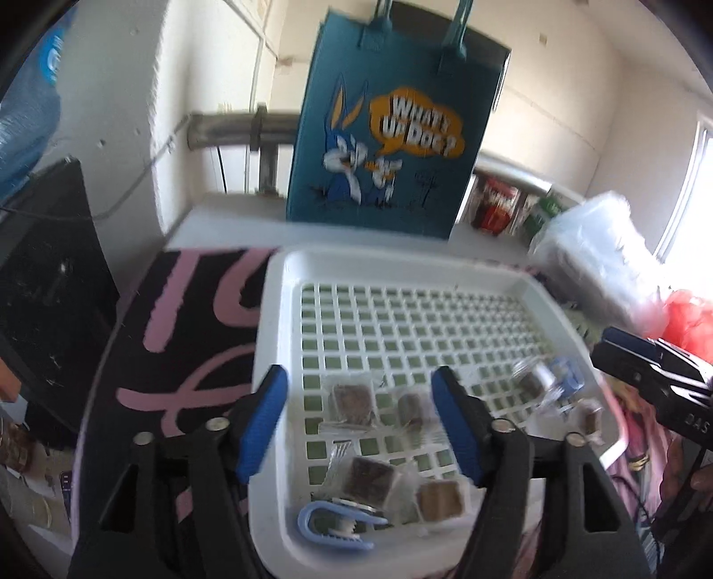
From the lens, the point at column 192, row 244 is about 27.1 cm away.
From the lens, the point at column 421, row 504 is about 10.8 cm away.
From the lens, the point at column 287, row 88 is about 103.1 cm away.
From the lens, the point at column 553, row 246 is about 37.5 cm away.
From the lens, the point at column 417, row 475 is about 12.0 cm away.
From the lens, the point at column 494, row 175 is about 45.2 cm away.
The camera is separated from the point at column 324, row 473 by 12.9 cm.
